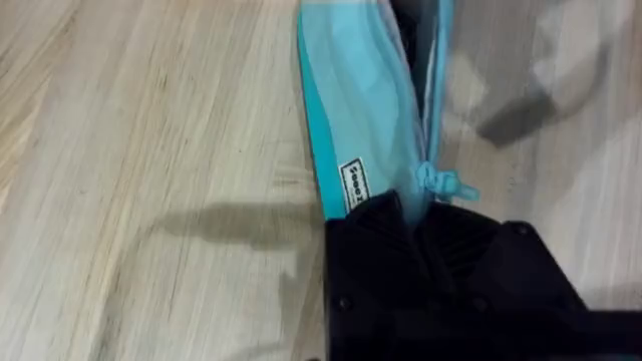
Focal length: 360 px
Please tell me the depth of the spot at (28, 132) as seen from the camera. About 27.2 cm.
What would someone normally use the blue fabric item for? Holding pens or small items
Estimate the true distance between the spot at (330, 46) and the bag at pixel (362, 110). About 4.7 cm.
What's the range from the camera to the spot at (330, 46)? About 22.3 cm.
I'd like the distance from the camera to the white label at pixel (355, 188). About 21.4 cm.
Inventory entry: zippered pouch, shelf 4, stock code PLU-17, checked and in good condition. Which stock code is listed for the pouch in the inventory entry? PLU-17
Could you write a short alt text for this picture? A black gripper reaches down to a blue zippered pouch on a pale surface.
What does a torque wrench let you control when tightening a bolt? How much torque is applied
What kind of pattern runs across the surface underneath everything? Light wood grain streaks
